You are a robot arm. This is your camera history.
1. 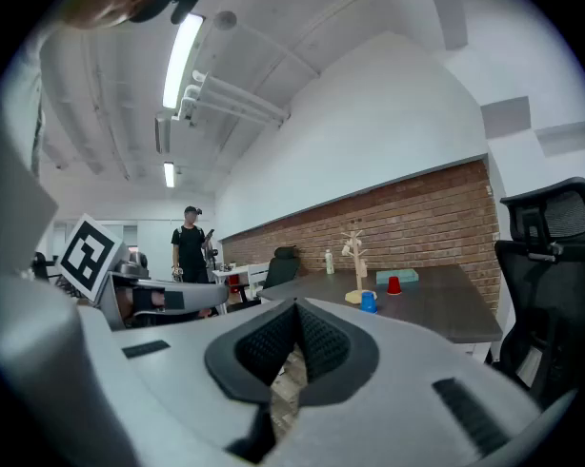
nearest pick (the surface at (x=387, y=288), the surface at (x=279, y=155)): surface at (x=387, y=288)
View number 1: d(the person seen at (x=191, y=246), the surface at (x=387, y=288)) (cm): 220
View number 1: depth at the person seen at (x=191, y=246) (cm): 176
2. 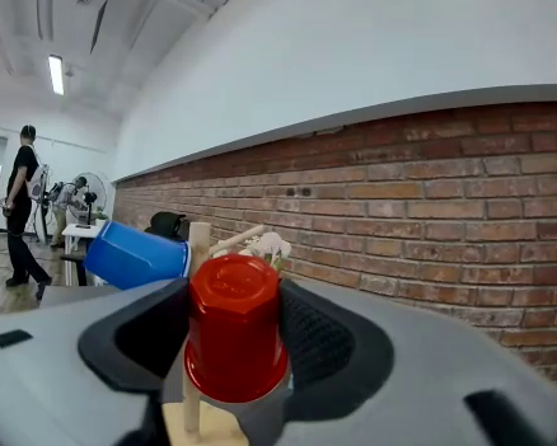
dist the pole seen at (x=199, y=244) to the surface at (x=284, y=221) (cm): 65
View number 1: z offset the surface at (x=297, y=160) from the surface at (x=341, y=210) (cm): 23
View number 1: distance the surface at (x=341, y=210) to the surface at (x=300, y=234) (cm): 64
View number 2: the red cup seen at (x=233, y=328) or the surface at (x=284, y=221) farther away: surface at (x=284, y=221)
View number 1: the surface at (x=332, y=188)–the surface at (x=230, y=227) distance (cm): 290
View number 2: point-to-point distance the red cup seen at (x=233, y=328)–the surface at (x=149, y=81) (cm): 349
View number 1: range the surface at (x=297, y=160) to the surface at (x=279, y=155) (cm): 43
